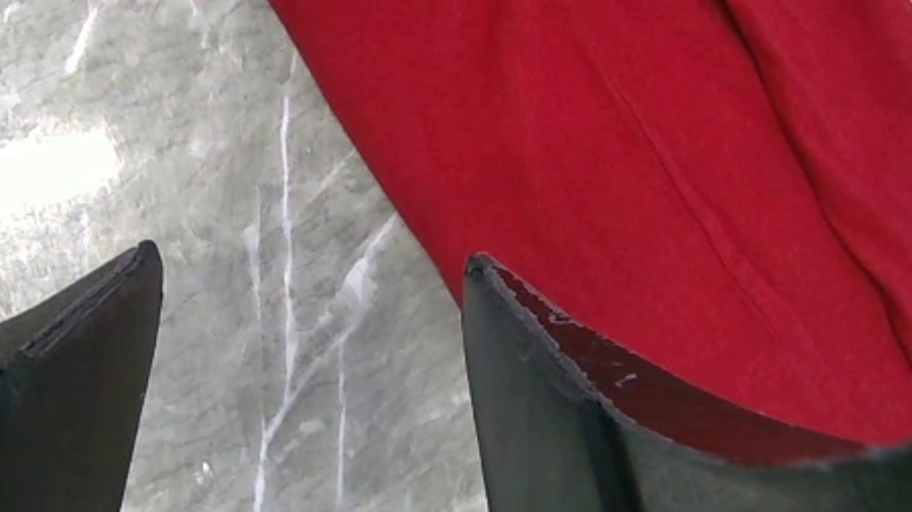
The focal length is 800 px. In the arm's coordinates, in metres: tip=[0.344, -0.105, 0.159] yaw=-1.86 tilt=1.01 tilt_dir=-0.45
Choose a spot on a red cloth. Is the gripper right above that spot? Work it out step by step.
Red cloth: at (642, 74)
Going straight down, the gripper lands at: (226, 267)
Offset right in the picture ≈ 0.169 m
Offset up in the picture ≈ 0.082 m
Picture right, in the arm's axes = (cos(yaw), sin(yaw)) = (cos(-1.86), sin(-1.86)) = (-0.285, -0.958)
Picture up, in the arm's axes = (-sin(yaw), cos(yaw)) = (0.958, -0.285)
Move = offset right × picture right + offset up × picture up = 0.169 × (-0.285, -0.958) + 0.082 × (0.958, -0.285) = (0.030, -0.185) m
Goal = tip + move = (0.344, -0.105) + (0.030, -0.185) = (0.374, -0.290) m
Distance to move = √(0.030² + (-0.185)²) = 0.187 m
Lined up (within 0.02 m)? 0.187 ≥ 0.02, so no
